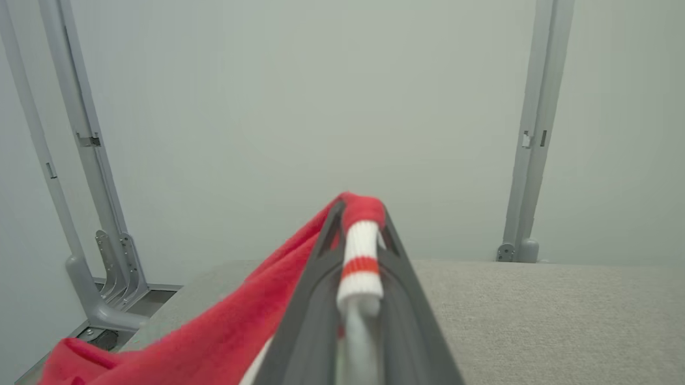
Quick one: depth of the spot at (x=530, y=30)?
Around 23.1 in.
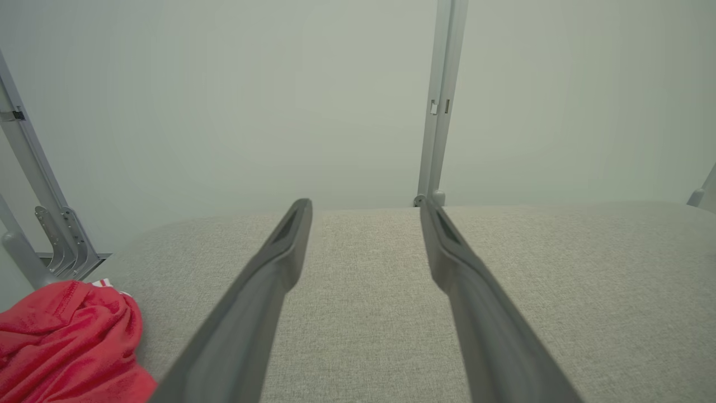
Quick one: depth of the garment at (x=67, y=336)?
Around 7.9 in.
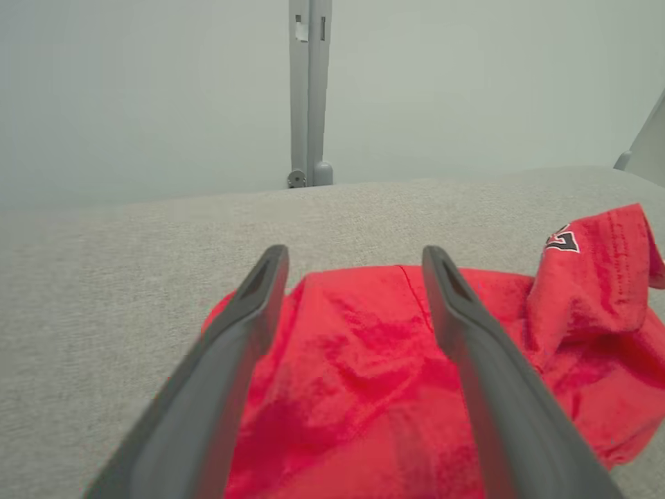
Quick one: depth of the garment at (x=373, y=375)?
Around 6.4 in.
